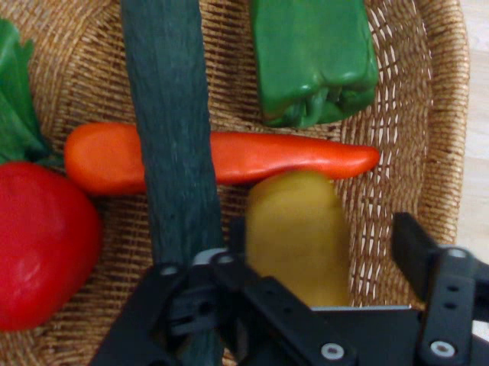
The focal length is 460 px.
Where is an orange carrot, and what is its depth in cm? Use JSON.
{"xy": [299, 157], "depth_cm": 26.0}
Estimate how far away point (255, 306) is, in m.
0.113
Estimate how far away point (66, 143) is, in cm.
24.8
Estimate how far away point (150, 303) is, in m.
0.123
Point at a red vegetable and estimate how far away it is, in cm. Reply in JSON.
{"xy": [43, 244], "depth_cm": 21.6}
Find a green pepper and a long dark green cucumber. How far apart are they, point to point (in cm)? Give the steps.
Green pepper: pixel (313, 56), depth ≈ 22.6 cm
Long dark green cucumber: pixel (172, 152), depth ≈ 21.4 cm
Offset in the image plane ≈ 8.2 cm
Depth offset = 22.6 − 21.4 = 1.2 cm
Straight-line distance = √(offset in the image plane² + depth offset²) = √(8.2² + 1.2²) = 8.3 cm
